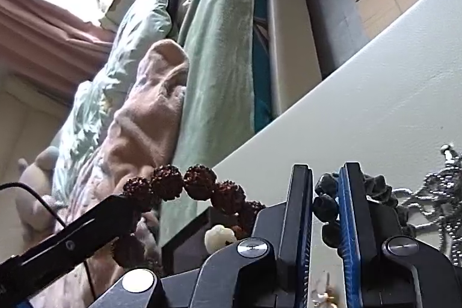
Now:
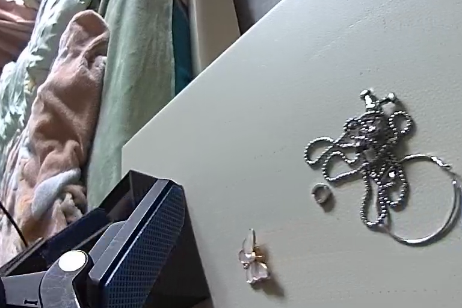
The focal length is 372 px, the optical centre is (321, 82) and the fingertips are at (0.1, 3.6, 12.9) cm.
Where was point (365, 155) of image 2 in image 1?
[442, 209]
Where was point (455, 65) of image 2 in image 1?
out of view
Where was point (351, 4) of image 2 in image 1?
[432, 55]
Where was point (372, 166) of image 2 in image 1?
[448, 220]
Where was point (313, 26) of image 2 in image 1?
[395, 76]
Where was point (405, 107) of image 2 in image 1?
out of view
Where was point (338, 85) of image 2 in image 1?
[418, 135]
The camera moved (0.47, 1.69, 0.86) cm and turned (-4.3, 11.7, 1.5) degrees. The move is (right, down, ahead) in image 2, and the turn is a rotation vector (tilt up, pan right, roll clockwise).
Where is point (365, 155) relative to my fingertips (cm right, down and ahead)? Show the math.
In image 1: (442, 209)
Lens distortion: too large to triangulate
Depth by eye ≈ 22.7 cm
Right of the camera = (x - centre x) × depth / focal length = (365 - 321) × 22.7 / 372 = 2.7 cm
Down from the camera = (y - centre y) × depth / focal length = (155 - 82) × 22.7 / 372 = 4.5 cm
Offset = (right, down, depth) - fingertips = (2.7, 4.5, 22.7) - (0.1, 3.6, 12.9) = (2.6, 0.9, 9.8) cm
Between the fingers? no
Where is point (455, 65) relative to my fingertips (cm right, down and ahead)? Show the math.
In image 1: out of view, so can't triangulate
Depth by eye ≈ 21.1 cm
Right of the camera ≈ 8.0 cm
Down from the camera ≈ -1.0 cm
Offset = (right, down, depth) - fingertips = (8.0, -1.0, 21.1) - (0.1, 3.6, 12.9) = (7.9, -4.6, 8.2) cm
Between the fingers? no
